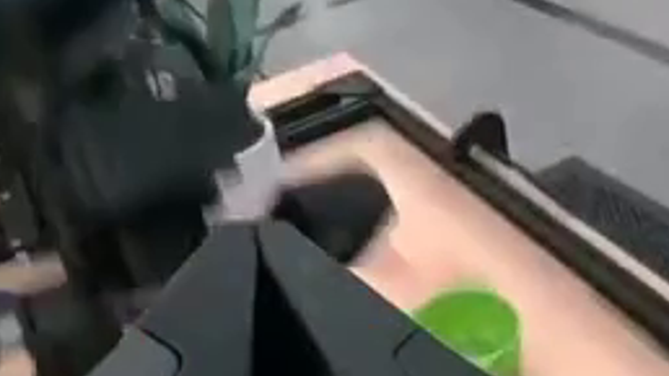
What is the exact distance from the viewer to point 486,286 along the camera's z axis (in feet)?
2.167

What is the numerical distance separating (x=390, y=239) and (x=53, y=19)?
555 millimetres

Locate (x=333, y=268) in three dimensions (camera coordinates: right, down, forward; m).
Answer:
(-0.001, 0.008, 0.093)

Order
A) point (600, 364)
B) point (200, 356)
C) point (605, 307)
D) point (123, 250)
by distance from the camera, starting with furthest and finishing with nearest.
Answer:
1. point (605, 307)
2. point (600, 364)
3. point (123, 250)
4. point (200, 356)

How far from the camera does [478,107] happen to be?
116.30 inches

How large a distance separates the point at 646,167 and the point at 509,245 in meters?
1.903

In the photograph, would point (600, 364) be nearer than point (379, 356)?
No

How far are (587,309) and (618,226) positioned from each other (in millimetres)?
521

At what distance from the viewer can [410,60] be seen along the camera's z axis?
3.334 meters

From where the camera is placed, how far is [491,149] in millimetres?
872

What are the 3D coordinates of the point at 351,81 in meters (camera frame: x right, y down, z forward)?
(0.017, -0.130, 1.041)

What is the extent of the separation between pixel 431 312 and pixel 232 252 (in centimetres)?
57.0

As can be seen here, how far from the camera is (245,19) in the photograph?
0.791 metres

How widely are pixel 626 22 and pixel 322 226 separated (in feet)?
10.507

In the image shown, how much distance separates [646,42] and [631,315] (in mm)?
2665

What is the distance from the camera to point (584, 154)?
8.661ft

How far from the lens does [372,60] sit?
3396mm

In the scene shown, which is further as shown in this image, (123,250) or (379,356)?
(123,250)

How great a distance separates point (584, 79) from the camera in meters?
3.000

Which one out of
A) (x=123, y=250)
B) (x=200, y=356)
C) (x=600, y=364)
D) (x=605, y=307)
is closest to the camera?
(x=200, y=356)

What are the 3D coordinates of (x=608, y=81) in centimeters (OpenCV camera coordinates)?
(87.2, -35.7, 295.8)

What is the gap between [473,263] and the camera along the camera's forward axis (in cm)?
75.4
